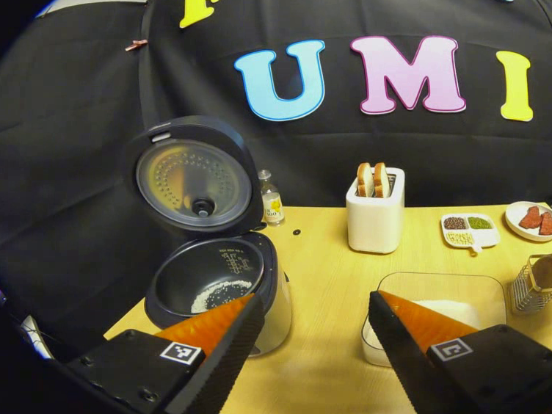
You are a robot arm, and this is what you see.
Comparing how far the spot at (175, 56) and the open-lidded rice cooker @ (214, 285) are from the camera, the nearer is the open-lidded rice cooker @ (214, 285).
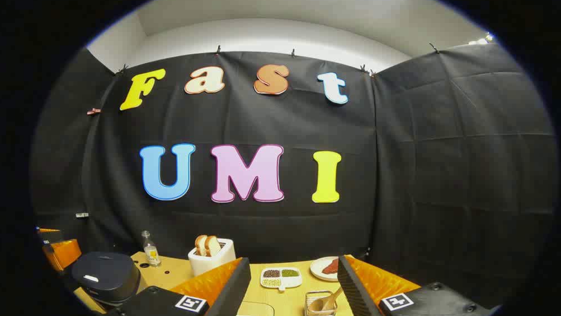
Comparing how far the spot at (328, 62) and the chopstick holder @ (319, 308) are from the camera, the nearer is the chopstick holder @ (319, 308).
